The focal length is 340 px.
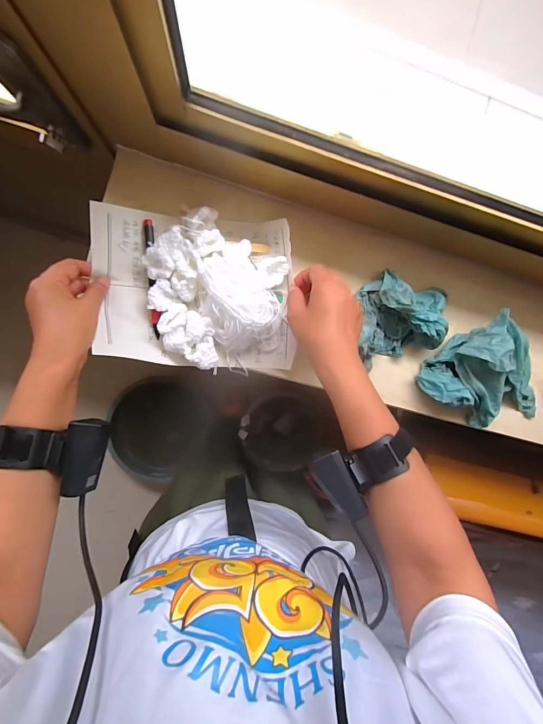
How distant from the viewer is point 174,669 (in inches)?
8.09

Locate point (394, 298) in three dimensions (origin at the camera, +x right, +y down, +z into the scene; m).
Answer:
(0.151, -0.078, 0.411)

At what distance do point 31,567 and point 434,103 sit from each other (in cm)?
72.8

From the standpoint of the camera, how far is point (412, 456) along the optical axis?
1.068 ft

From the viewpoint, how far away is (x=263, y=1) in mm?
445

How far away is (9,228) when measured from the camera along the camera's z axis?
133.5 centimetres

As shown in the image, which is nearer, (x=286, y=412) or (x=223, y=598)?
(x=223, y=598)

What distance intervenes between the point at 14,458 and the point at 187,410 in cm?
98.1

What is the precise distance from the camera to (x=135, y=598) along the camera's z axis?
26.3cm

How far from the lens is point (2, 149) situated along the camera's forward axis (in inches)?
47.16

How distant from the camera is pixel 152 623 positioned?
232mm

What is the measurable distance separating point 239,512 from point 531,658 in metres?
1.698

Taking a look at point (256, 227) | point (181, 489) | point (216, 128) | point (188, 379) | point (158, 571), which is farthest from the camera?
point (188, 379)

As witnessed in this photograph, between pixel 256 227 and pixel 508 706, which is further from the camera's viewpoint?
pixel 256 227

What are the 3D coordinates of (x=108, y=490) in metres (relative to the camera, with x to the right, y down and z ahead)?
(-0.639, 0.505, 1.352)

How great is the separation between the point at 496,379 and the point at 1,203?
5.411ft

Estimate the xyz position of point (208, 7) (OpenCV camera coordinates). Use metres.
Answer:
(-0.081, -0.461, 0.437)

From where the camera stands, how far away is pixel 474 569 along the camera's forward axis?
296 millimetres

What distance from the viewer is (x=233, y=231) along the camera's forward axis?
432 mm

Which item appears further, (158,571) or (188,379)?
(188,379)

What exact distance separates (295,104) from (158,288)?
14.44 inches

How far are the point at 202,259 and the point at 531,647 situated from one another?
1.918m

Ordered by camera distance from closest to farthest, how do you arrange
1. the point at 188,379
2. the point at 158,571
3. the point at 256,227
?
the point at 158,571 < the point at 256,227 < the point at 188,379
